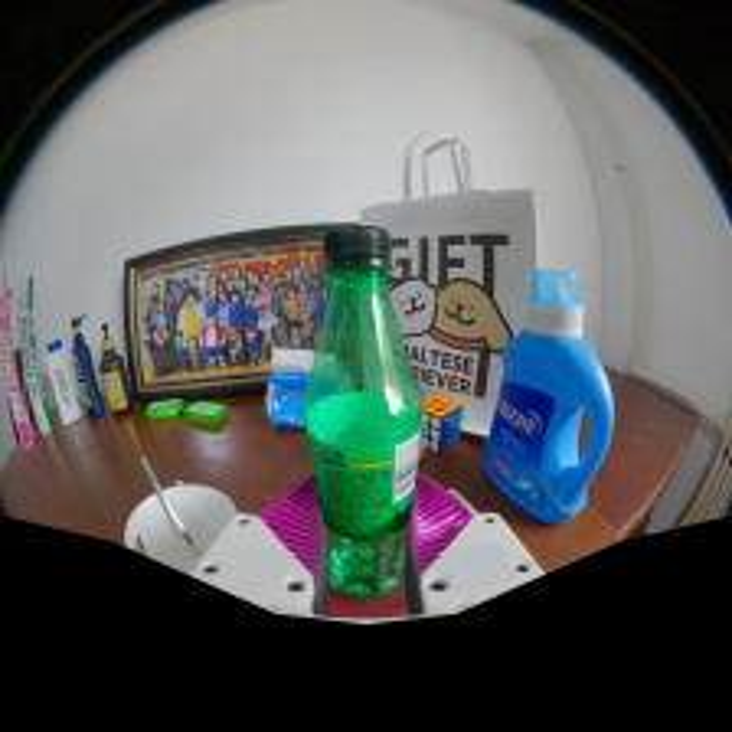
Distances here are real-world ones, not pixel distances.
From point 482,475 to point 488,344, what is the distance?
6.63 inches

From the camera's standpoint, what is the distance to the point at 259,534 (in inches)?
3.39

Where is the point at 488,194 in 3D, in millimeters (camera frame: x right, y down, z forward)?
(156, -218, 292)

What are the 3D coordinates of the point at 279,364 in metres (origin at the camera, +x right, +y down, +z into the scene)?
(-0.137, -0.001, 0.438)

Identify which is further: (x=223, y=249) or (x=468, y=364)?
(x=223, y=249)

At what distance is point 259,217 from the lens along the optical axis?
565 millimetres

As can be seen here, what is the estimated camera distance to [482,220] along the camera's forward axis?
1.026ft

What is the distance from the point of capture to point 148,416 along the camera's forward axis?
444mm

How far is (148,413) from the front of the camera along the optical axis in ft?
1.463

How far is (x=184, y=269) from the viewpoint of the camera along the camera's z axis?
0.525 m

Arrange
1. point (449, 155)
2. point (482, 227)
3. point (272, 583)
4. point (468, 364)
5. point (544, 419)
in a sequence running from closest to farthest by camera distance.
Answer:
point (272, 583) < point (544, 419) < point (482, 227) < point (468, 364) < point (449, 155)

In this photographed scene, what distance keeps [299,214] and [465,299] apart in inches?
17.62

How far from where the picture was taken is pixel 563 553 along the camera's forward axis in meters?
0.170

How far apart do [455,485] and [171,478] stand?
371 mm

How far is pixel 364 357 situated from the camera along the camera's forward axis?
0.324 feet

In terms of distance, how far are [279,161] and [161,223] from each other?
33.3cm

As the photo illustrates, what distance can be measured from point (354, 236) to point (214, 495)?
0.629ft

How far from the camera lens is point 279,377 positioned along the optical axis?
0.439 m

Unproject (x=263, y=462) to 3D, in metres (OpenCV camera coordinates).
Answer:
(-0.140, 0.132, 0.355)

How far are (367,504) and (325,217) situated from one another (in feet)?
2.106

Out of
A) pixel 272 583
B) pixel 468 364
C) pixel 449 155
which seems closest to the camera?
pixel 272 583

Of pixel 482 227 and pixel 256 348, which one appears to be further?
pixel 256 348
